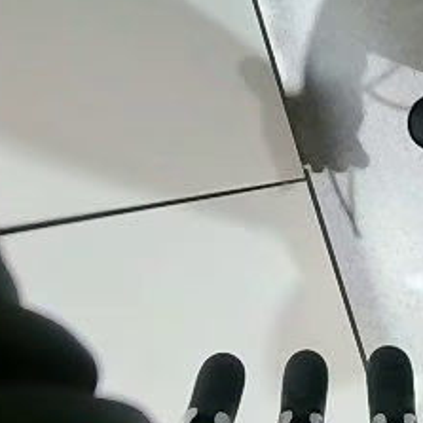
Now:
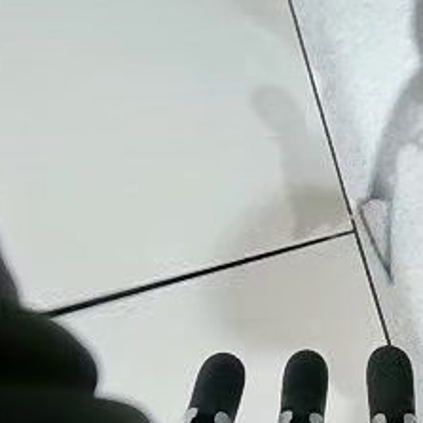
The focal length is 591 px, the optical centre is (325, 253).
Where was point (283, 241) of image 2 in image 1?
[232, 185]
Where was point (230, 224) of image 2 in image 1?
[174, 163]
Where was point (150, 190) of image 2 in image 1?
[88, 122]
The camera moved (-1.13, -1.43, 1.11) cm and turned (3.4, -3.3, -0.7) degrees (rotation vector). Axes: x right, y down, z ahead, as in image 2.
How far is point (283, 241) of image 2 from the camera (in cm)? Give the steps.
Same point in image 1: (232, 185)
Lens distortion: small
Corrected for the turn = (232, 185) rotated by (-3.4, 3.3, 0.7) degrees = (268, 220)
Parallax in y = 220 - 241 = -21 px
Pixels from centre = 220 - 253 = -33 px
Depth = (focal length * move down - pixels from centre * move ahead) / parallax = (591 * (-1.43) - (-33) * 1.11) / (-21) = (-845.13 - (-36.63)) / (-21) = -808.5 / (-21) = 38.5 cm
